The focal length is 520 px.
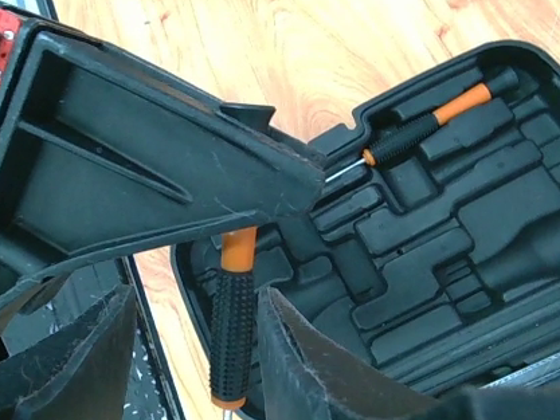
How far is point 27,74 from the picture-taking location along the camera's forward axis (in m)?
0.123

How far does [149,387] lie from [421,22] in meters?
0.308

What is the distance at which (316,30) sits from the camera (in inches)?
14.97

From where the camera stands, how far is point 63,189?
14.3cm

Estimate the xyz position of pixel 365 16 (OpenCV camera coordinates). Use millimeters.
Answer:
(58, -133, 374)

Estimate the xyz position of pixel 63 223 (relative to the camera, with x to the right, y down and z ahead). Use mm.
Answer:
(-63, 4, 146)

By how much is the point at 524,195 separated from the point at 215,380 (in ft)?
0.735

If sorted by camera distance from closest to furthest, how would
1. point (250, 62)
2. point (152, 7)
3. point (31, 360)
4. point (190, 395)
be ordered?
point (31, 360), point (190, 395), point (250, 62), point (152, 7)

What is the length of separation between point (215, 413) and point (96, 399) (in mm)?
259

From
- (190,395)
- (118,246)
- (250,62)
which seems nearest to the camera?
(118,246)

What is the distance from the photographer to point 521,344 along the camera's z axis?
0.925 feet

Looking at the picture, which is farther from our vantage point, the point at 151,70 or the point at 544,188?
the point at 544,188

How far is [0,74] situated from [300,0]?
0.301 meters

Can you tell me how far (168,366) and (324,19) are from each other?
0.269 metres

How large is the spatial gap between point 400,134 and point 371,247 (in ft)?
0.229

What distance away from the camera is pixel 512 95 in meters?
0.324

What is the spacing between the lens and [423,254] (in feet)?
1.003

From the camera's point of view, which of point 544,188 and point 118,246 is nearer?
point 118,246

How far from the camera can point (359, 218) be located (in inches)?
12.65

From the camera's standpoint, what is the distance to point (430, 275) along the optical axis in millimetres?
303

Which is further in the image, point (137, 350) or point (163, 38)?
point (163, 38)

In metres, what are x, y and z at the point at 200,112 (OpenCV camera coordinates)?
(-0.021, -0.025, 0.135)

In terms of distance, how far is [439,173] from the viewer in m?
0.318
